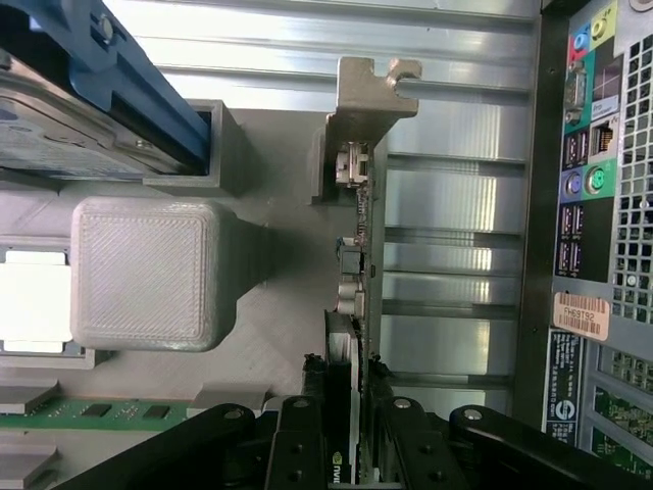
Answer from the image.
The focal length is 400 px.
Roughly how far is the gpu at (354, 255) from point (138, 392) in the actual scene? Use centimetres. Round it.
Answer: 15
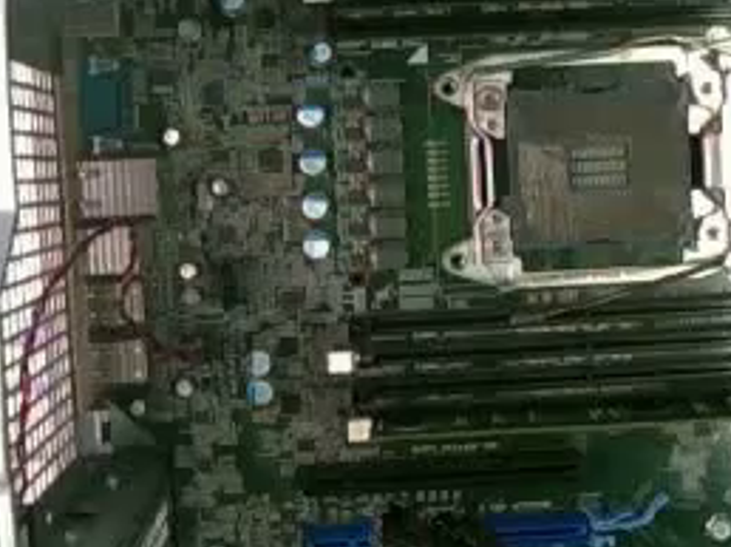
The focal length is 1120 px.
Roughly how far is point (551, 179) from point (446, 307) in the actual scene? Use centimetres. Round it.
Answer: 5
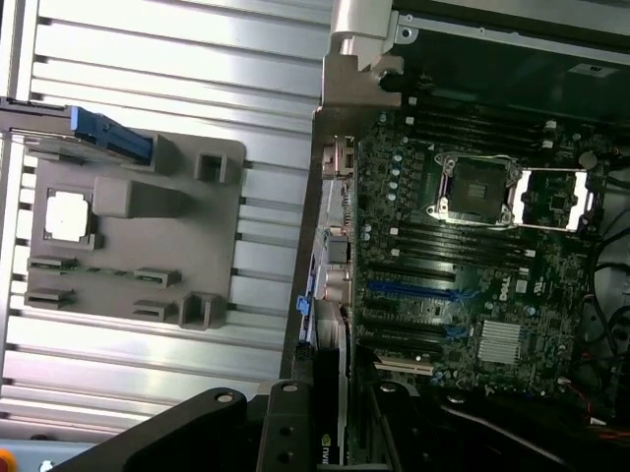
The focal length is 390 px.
Roughly how far is the silver processor socket at (479, 188) from point (436, 38) in the actual scene? Use centimetres. Round it.
Answer: 19
